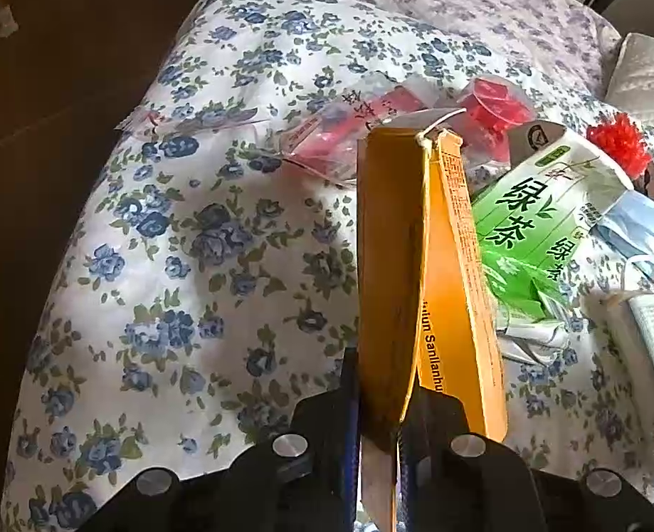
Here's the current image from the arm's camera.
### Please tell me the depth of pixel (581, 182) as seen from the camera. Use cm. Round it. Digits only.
16

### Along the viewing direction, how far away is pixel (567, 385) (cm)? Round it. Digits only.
18

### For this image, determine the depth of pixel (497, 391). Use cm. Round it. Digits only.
13

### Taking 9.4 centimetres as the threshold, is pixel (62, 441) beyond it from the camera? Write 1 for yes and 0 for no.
1

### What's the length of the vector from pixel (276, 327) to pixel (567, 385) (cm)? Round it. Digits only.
14

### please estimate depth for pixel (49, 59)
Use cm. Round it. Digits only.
82

